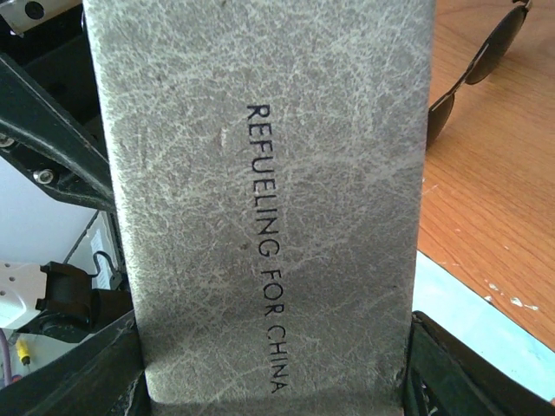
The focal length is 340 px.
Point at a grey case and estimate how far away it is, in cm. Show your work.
Pixel: (264, 121)
Endpoints: (117, 208), (418, 208)
Apparent size = 418 - 117 = 301 px
True size ~ 6.4 cm
Depth = focal length * true size / apparent size = 340 * 6.4 / 301 = 7.2 cm
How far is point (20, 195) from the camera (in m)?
0.64
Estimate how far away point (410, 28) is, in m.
0.06
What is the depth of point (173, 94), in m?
0.06
